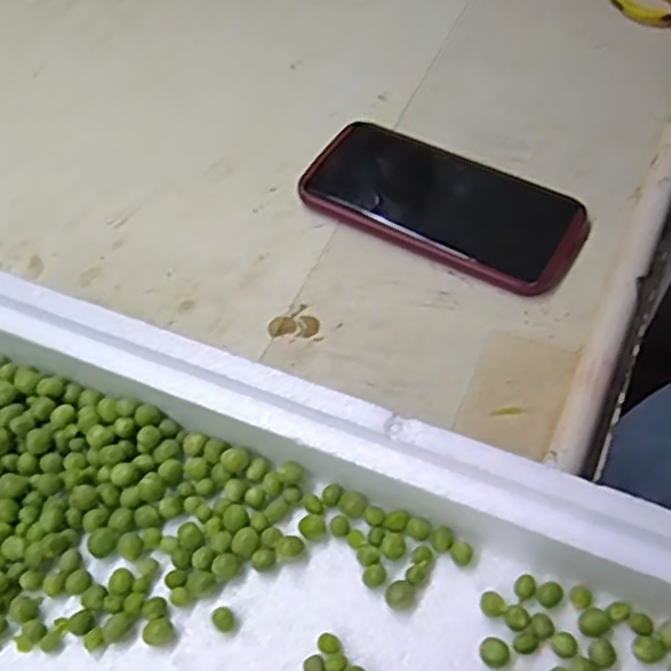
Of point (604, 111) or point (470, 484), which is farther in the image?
point (604, 111)

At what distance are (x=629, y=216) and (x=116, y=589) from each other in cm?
35.3

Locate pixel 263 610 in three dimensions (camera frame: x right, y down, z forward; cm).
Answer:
(-3.0, 11.4, 29.9)

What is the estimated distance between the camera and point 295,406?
31.0 centimetres

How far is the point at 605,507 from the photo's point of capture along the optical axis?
262 millimetres

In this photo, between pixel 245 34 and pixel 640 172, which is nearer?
pixel 640 172

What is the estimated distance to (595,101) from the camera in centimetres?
52.6

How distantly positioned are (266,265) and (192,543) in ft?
0.628

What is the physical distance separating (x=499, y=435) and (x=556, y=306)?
9.3 cm

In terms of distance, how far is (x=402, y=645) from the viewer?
0.281 m

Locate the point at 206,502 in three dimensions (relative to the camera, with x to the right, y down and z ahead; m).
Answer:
(-0.057, 0.075, 0.328)

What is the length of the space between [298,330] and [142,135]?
0.711ft

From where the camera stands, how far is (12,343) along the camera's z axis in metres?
0.375

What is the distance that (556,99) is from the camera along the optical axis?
0.534 meters

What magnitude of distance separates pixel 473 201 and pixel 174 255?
0.630ft

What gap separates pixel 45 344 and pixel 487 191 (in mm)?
280

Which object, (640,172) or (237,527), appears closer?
(237,527)

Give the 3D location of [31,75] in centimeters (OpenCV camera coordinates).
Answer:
(-23.0, -19.6, 60.2)

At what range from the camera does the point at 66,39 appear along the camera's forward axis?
628mm

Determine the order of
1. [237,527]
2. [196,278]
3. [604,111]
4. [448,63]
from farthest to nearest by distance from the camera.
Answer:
[448,63] → [604,111] → [196,278] → [237,527]

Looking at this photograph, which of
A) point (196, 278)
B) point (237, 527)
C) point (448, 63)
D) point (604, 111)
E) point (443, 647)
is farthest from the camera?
point (448, 63)

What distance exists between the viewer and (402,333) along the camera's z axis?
1.367 ft

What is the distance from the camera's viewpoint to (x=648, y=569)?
254mm
